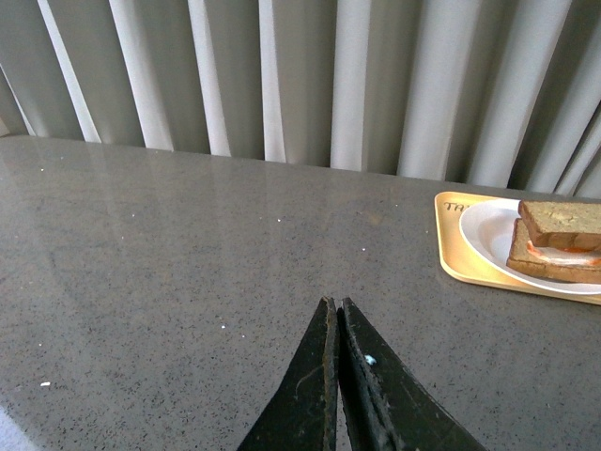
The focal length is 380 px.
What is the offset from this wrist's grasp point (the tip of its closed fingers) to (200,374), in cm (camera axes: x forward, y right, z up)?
(24.1, -10.0, -11.1)

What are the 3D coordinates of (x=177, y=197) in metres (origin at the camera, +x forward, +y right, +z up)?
(0.634, -0.207, 0.055)

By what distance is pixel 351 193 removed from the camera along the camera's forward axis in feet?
2.134

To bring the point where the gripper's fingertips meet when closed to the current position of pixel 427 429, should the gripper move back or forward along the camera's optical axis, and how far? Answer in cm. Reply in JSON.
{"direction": "back", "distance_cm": 4.3}

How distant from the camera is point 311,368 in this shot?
7.1 centimetres

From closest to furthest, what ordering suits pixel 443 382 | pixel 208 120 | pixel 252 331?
pixel 443 382 → pixel 252 331 → pixel 208 120

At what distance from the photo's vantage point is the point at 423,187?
0.669 m

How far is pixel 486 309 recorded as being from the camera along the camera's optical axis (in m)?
0.414

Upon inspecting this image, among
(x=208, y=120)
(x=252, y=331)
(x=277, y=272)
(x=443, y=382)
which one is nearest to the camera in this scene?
(x=443, y=382)

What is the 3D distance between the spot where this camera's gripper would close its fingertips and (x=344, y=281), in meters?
0.355

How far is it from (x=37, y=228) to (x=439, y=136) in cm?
64.9

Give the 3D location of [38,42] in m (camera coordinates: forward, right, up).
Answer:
(0.732, -0.517, 0.370)

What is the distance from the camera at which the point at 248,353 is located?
0.362 metres

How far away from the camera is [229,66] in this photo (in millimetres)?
652

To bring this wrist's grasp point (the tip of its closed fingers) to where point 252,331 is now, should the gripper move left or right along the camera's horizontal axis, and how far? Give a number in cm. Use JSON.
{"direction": "left", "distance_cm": 5.8}

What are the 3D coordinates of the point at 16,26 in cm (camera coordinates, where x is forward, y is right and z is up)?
(71.1, -54.2, 38.8)

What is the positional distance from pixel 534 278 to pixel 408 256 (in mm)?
146

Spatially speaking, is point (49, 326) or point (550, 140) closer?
point (49, 326)

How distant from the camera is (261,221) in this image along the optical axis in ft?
1.870

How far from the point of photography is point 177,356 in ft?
1.177

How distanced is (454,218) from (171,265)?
414mm

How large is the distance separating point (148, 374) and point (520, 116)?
0.620 m

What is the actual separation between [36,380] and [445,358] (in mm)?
381

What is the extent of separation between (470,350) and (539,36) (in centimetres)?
44.2

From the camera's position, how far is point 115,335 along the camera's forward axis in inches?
14.96

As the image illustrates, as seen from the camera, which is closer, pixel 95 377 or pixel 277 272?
pixel 95 377
